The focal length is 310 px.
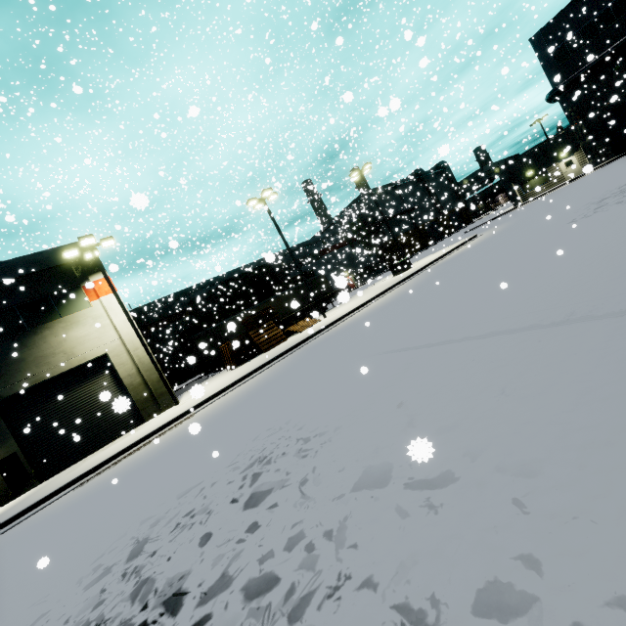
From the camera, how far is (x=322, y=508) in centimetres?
312

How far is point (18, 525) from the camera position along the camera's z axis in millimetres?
9688

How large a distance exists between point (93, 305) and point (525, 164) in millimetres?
46026

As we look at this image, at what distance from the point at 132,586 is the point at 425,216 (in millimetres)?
13354

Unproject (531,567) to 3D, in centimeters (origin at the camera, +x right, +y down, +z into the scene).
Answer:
(120, 140, 172)

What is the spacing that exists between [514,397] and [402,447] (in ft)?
4.16

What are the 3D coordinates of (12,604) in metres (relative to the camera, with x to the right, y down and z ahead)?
(-4.41, 4.29, 4.59)

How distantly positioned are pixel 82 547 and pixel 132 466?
177 inches

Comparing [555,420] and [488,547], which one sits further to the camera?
[555,420]

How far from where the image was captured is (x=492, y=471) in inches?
97.0

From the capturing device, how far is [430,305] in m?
9.70

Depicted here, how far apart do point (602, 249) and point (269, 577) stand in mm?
8138

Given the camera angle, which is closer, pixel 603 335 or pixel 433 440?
pixel 433 440

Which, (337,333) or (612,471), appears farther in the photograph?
(337,333)

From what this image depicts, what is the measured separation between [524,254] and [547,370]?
26.5ft

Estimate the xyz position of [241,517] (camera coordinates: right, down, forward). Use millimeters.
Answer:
(-846, 2410, 3682)

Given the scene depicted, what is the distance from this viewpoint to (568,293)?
16.7 ft

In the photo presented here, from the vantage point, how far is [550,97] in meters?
32.7

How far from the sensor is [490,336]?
5031 millimetres

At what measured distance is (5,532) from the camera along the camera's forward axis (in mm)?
9680

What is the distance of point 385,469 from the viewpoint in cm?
319

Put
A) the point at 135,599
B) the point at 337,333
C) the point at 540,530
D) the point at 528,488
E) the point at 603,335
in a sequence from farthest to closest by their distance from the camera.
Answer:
the point at 337,333
the point at 603,335
the point at 135,599
the point at 528,488
the point at 540,530

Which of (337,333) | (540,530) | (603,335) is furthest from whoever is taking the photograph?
(337,333)
